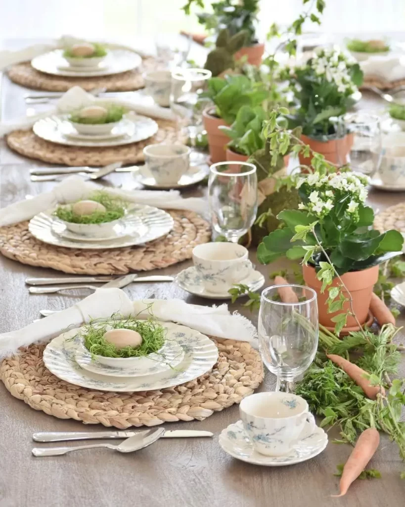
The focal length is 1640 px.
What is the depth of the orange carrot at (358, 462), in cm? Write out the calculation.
Edges: (375, 428), (339, 497)
Physical size ≈ 10.1 cm
Size in pixels = √((375 - 339)² + (497 - 428)²) = 78 px
Depth = focal length × physical size / size in pixels = 1640 × 10.1 / 78 = 212.4 cm
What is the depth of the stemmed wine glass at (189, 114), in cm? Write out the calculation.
Edges: (193, 67), (189, 146)
Physical size ≈ 16.6 cm
Size in pixels = √((193 - 189)² + (146 - 67)²) = 79 px
Depth = focal length × physical size / size in pixels = 1640 × 16.6 / 79 = 344.6 cm
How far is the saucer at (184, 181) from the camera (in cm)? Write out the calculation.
Edges: (133, 175), (208, 174)
Physical size ≈ 14.8 cm
Size in pixels = √((208 - 133)² + (175 - 174)²) = 75 px
Depth = focal length × physical size / size in pixels = 1640 × 14.8 / 75 = 323.6 cm
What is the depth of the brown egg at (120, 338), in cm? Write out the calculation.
Edges: (105, 340), (141, 337)
Physical size ≈ 5.3 cm
Size in pixels = √((141 - 105)² + (340 - 337)²) = 36 px
Depth = focal length × physical size / size in pixels = 1640 × 5.3 / 36 = 241.4 cm
